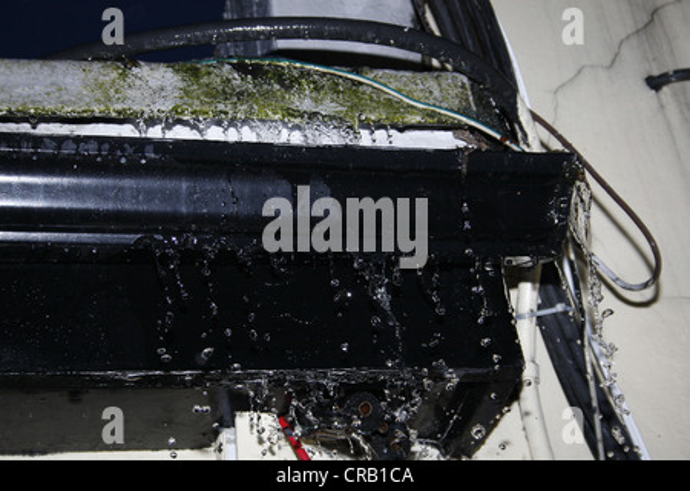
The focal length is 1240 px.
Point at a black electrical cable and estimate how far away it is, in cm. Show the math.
Pixel: (307, 31)
Endpoints: (54, 54), (514, 86)
Span in the image = √((514 − 54)² + (86 − 54)²) = 461 px
Physical span ≈ 47.3 cm
Depth = focal length × physical span / span in the image = 1240 × 47.3 / 461 = 127.2 cm
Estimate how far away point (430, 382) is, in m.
1.251
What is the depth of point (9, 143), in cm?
117.0
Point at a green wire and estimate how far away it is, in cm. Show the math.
Pixel: (377, 86)
Endpoints: (197, 62), (522, 151)
Span in the image = √((522 − 197)² + (151 − 62)²) = 337 px
Physical span ≈ 35.5 cm
Depth = focal length × physical span / span in the image = 1240 × 35.5 / 337 = 130.6 cm
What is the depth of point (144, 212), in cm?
119.2
